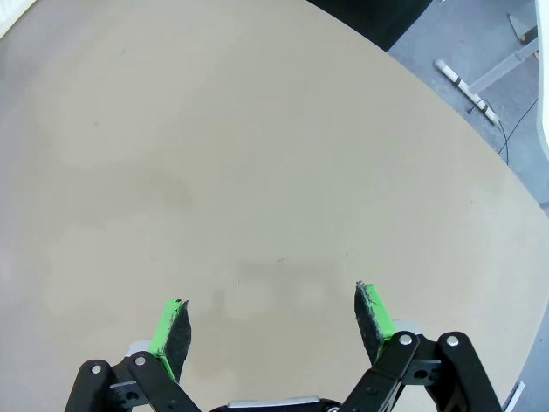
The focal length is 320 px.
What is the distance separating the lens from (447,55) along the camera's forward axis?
4.395 feet

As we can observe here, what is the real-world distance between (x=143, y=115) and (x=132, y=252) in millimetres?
126

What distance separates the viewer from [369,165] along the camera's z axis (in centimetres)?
29.7

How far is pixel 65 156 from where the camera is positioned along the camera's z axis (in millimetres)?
249

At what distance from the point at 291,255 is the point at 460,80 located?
1518mm

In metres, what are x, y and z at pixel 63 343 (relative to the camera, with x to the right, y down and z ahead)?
(-0.194, 0.124, 0.220)

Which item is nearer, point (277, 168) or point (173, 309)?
point (173, 309)

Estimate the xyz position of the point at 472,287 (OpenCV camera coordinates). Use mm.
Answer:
(224, 91, 295)

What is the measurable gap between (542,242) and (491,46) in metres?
1.837

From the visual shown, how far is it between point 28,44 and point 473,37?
208.3 cm

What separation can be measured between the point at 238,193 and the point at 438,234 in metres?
0.209

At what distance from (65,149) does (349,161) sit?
276 mm

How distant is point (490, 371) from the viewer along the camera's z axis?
0.283m

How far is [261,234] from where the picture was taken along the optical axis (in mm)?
268

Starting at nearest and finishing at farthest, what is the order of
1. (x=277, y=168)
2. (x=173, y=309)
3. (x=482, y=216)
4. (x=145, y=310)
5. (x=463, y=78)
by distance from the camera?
(x=173, y=309)
(x=145, y=310)
(x=277, y=168)
(x=482, y=216)
(x=463, y=78)

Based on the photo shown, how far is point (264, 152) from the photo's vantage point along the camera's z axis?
0.922 ft

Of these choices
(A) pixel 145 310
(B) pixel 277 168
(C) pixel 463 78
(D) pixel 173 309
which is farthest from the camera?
(C) pixel 463 78

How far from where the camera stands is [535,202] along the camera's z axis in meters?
0.338

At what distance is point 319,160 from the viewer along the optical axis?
11.35 inches

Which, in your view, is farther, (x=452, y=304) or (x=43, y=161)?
(x=452, y=304)

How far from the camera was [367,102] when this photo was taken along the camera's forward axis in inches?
12.17

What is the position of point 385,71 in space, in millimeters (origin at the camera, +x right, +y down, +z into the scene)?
(127, -156, 322)
